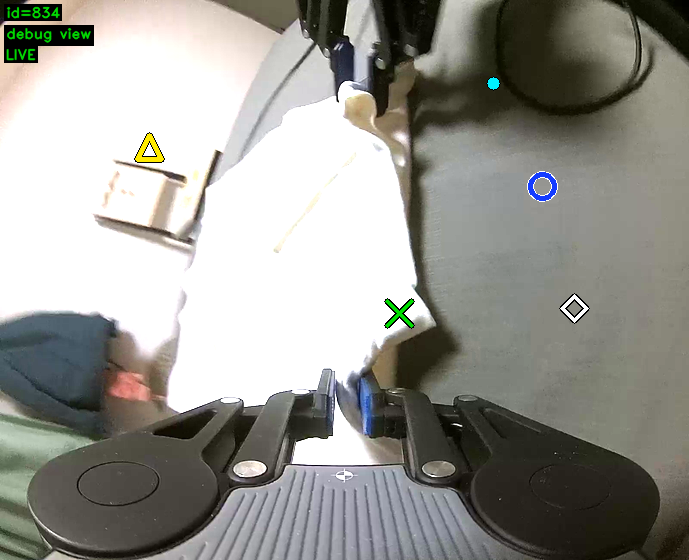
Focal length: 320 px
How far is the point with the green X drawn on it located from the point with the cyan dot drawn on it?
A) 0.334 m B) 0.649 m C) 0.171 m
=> C)
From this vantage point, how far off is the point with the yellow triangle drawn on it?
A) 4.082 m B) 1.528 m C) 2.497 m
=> B)
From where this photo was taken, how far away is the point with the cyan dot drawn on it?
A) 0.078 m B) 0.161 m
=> B)
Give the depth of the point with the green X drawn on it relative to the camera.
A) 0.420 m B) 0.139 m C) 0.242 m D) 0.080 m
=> B)
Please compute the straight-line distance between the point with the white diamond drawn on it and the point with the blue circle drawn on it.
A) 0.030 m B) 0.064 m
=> B)
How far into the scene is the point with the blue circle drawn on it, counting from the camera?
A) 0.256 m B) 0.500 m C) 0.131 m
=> C)
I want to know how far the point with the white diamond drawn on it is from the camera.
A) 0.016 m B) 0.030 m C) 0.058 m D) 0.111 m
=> D)
